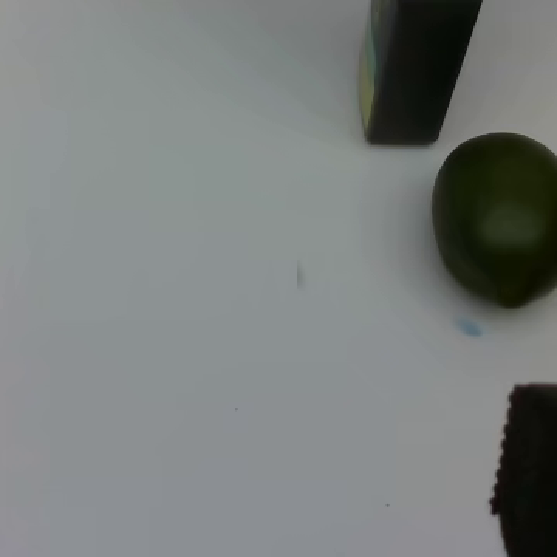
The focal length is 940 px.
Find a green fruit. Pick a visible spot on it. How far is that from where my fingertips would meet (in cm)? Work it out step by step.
Where the fingertips would meet: at (183, 420), depth ≈ 12.4 cm
Green fruit: at (505, 208), depth ≈ 37.1 cm
Forward = object depth - fingertip depth = 37.1 - 12.4 = 24.7 cm
Right of the fingertips ≈ 13.3 cm
Down from the fingertips ≈ -2.4 cm
Total distance = sqrt(forward^2 + right^2 + down^2) = sqrt(24.7^2 + 13.3^2 + (-2.4)^2) = 28.2 cm
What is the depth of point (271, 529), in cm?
34.8
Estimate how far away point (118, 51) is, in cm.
48.9
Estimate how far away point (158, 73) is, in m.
0.48
